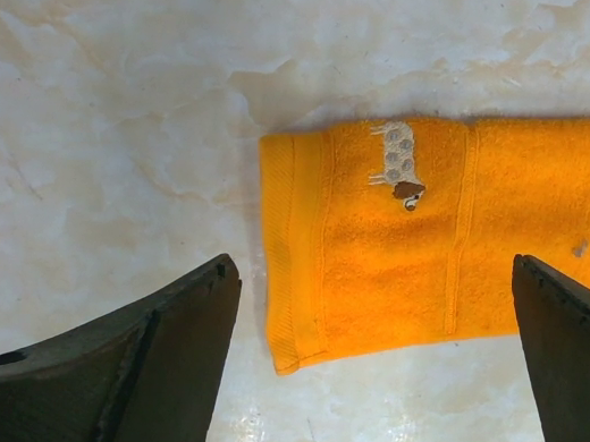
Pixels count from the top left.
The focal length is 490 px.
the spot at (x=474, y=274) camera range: 9.9 inches
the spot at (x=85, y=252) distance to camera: 9.6 inches
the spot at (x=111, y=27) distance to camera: 8.5 inches
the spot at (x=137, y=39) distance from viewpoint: 8.5 inches
